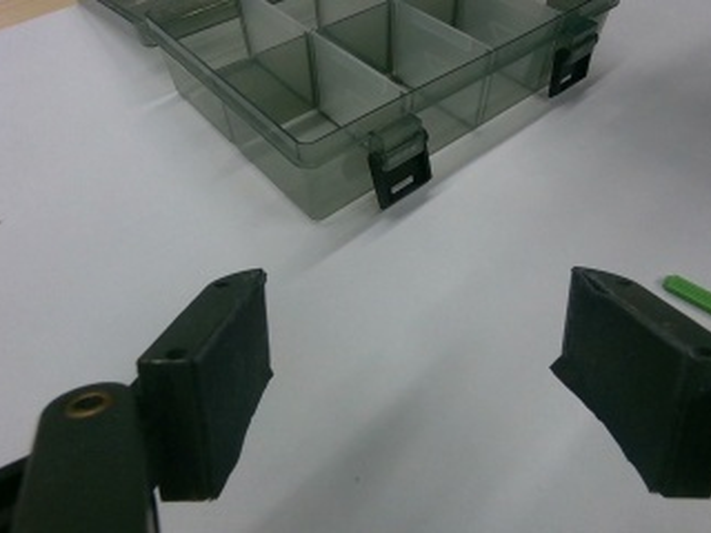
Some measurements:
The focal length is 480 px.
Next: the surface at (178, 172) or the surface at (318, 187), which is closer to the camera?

the surface at (318, 187)

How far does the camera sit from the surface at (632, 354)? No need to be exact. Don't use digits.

seventy-three millimetres

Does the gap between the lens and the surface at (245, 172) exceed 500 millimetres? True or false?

false

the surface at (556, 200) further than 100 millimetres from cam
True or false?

true

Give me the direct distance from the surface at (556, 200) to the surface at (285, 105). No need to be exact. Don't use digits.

one hundred thirty-three millimetres

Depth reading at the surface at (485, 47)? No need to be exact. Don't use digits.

two hundred three millimetres

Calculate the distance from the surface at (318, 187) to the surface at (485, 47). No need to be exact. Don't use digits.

ninety-five millimetres

